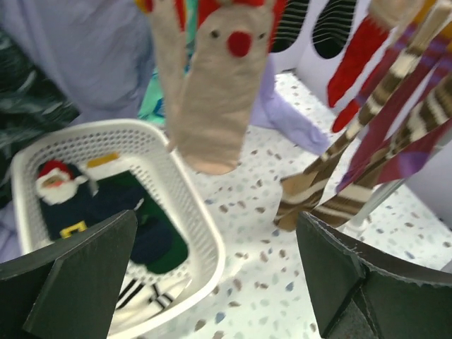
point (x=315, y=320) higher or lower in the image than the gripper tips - Lower
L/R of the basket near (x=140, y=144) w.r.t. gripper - Left
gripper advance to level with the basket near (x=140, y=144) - 12.8 in
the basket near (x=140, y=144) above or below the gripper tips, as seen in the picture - Above
